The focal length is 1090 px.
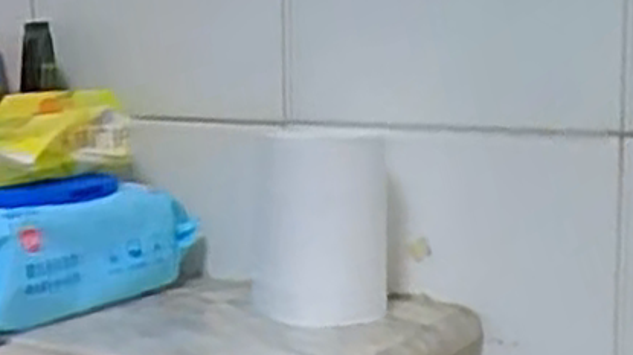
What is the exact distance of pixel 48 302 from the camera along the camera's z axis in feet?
1.852

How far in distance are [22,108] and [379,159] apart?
0.223 m

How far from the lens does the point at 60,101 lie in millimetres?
657

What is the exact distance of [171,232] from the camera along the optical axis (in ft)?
2.140

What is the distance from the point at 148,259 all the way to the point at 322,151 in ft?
0.412

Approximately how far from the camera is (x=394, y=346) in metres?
0.527

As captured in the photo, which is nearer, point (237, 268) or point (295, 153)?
point (295, 153)

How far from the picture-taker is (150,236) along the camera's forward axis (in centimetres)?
63.4

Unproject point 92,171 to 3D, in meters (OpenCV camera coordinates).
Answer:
(-0.131, -0.004, 0.632)

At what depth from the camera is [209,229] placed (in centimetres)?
68.7

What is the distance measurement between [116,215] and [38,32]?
0.532ft

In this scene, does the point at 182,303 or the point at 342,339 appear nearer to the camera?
the point at 342,339

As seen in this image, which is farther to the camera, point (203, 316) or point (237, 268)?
point (237, 268)

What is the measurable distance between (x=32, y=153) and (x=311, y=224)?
0.517 feet

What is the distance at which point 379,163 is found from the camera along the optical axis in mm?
600

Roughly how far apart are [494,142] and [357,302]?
0.119m

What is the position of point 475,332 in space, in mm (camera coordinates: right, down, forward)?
(87, 85, 599)

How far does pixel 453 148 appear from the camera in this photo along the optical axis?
0.593 meters

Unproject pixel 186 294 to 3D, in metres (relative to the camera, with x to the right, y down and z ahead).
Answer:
(-0.078, 0.070, 0.650)

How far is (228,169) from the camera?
0.667 m

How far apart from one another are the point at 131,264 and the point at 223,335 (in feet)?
0.308
